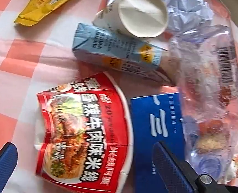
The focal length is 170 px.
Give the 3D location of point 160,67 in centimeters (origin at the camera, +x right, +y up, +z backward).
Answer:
(4.4, 3.0, -17.4)

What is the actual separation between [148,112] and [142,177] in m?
0.064

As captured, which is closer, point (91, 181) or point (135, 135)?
point (91, 181)

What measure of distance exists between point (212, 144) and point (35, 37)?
11.24 inches

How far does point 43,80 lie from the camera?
0.657 feet

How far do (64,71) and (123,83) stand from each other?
76 mm

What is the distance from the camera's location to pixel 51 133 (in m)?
0.130

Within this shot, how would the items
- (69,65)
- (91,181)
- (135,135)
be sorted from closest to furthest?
1. (91,181)
2. (135,135)
3. (69,65)

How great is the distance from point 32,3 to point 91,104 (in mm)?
201

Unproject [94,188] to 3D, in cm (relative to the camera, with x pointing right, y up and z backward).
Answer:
(-1.9, -8.8, -14.5)

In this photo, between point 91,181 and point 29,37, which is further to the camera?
point 29,37

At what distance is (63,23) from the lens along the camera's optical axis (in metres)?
0.227

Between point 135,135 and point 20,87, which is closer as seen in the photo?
point 135,135

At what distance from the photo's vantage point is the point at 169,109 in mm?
172

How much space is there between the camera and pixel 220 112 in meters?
0.208

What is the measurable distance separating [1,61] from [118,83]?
0.552 feet

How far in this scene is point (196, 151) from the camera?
0.201 metres

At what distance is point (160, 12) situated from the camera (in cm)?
16.1

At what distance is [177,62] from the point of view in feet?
0.575

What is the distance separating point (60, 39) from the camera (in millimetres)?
219

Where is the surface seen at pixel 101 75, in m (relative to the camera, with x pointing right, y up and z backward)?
(-0.020, 0.025, -0.199)

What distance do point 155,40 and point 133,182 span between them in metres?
0.193

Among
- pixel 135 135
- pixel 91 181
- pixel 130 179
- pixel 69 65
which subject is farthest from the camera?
pixel 69 65
